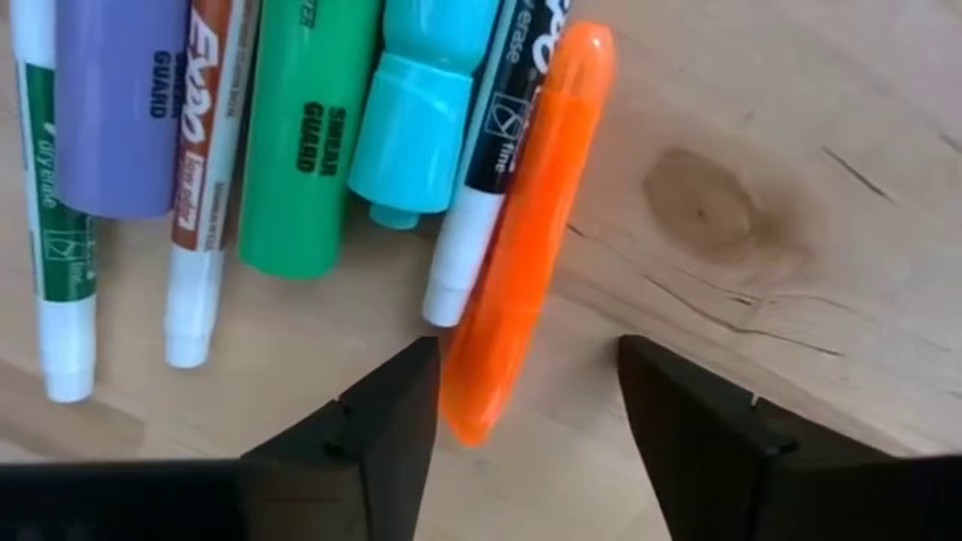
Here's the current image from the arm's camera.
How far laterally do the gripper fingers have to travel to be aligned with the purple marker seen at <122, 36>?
left: 6.8 cm
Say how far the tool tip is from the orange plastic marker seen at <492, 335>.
1.5 cm
